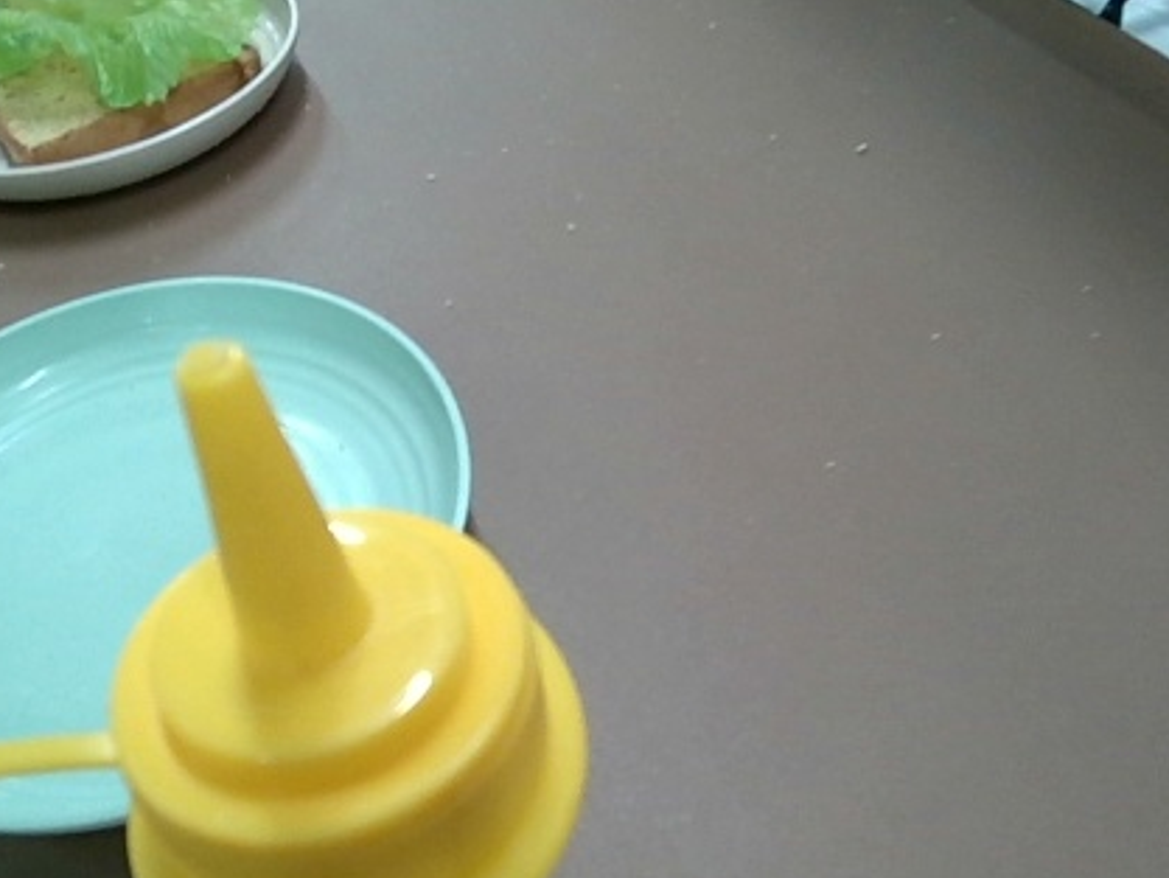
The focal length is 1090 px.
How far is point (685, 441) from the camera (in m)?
0.341
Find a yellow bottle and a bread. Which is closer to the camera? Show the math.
Yellow bottle: at (349, 722), depth ≈ 8.8 cm
Bread: at (43, 113), depth ≈ 45.8 cm
Compare the depths: 8.8 < 45.8
Closer: yellow bottle
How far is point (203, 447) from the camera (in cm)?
8.2
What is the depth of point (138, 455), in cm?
34.5
